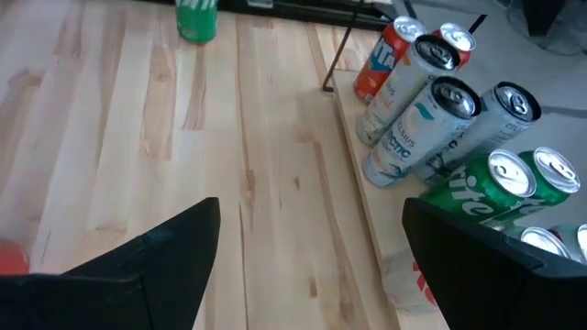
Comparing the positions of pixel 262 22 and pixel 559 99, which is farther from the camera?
pixel 559 99

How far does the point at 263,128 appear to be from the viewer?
46.1 centimetres

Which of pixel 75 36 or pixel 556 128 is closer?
pixel 75 36

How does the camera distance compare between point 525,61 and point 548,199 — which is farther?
point 525,61

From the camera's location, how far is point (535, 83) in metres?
2.271

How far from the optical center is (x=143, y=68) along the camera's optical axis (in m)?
0.465

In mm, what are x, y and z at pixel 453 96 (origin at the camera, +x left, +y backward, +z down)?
(-156, -284, -64)

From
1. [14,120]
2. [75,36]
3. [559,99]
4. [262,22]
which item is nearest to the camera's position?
[14,120]

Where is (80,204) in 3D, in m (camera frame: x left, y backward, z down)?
(0.248, -0.347, 0.049)

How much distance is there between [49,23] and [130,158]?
0.935ft

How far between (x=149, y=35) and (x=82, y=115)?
188 mm

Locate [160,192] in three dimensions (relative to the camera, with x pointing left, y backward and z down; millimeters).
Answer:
(166, -375, 37)

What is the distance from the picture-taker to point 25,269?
0.975 feet

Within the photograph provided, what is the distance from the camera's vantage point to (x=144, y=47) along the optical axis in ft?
1.598

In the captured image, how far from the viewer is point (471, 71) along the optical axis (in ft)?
7.087

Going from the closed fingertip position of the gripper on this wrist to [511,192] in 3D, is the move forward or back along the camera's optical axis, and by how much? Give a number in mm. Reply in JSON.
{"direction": "forward", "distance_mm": 177}

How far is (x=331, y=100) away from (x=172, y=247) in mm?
483

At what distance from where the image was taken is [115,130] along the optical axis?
40.2cm

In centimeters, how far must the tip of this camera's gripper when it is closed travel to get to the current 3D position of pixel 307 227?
29.7

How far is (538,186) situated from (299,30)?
1.569 ft

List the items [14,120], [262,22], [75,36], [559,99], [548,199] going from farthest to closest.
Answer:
[559,99]
[262,22]
[75,36]
[14,120]
[548,199]

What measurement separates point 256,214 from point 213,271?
8.8 cm

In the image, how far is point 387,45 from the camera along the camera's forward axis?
394mm

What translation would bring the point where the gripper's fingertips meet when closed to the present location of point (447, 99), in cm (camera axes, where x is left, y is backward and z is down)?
(-13.7, -17.2, -7.9)

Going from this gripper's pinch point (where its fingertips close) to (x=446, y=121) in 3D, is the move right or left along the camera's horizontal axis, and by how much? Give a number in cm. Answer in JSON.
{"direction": "right", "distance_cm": 13.5}

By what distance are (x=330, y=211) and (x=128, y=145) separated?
0.288 metres

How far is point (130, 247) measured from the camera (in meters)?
0.069
